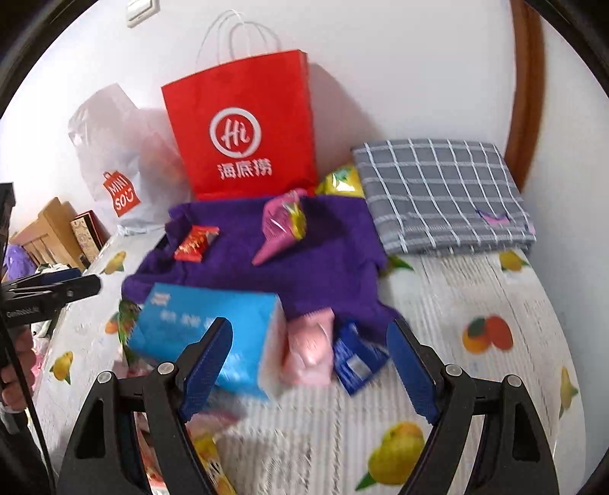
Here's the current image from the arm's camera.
Query: What's the camera's distance to the blue box at (246, 339) in centimeters?
Result: Roughly 18.0 cm from the viewpoint.
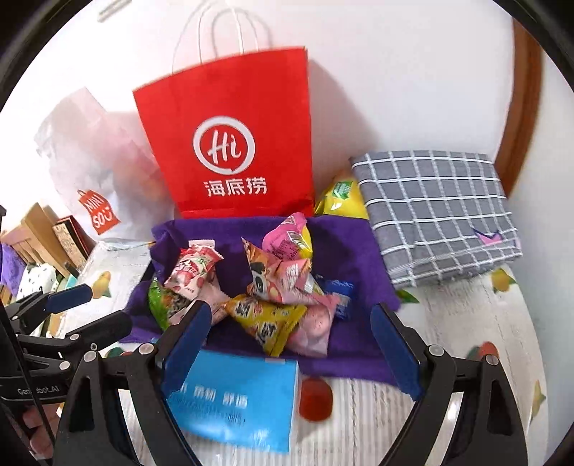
Query: What's the camera's distance to the yellow bag at (340, 197) in centimeters?
Result: Roughly 33.8 cm from the viewpoint.
